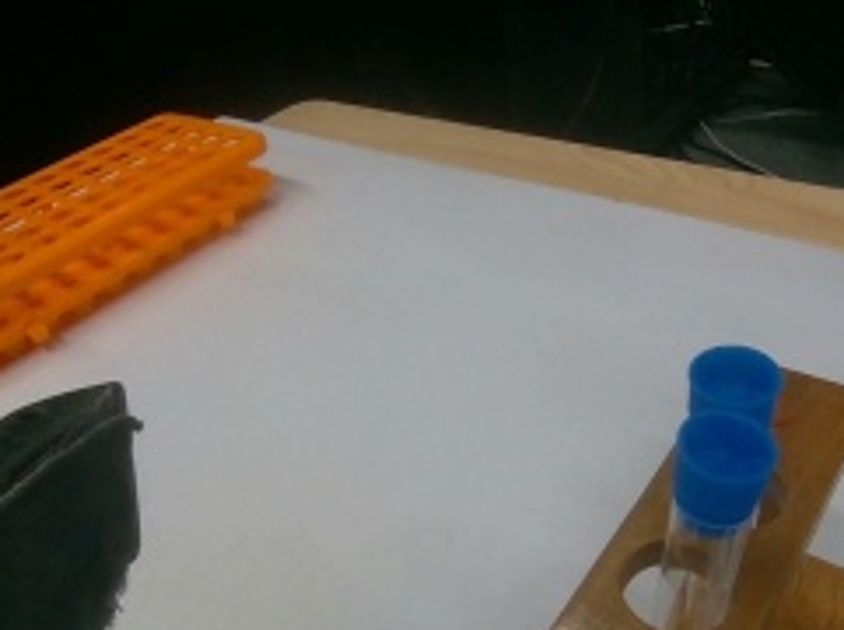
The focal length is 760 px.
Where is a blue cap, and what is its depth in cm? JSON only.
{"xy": [730, 446], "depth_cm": 13.1}
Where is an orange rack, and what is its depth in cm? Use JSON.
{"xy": [68, 236], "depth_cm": 42.4}
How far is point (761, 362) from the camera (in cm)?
14.2
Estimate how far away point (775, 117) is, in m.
1.86
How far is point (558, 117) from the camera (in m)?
1.61
